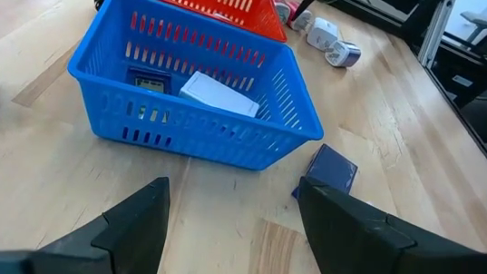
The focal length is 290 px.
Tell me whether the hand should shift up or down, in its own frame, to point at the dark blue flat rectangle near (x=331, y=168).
down
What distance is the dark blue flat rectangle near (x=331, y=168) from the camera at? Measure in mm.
approx. 227 mm
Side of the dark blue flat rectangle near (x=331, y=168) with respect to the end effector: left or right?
right
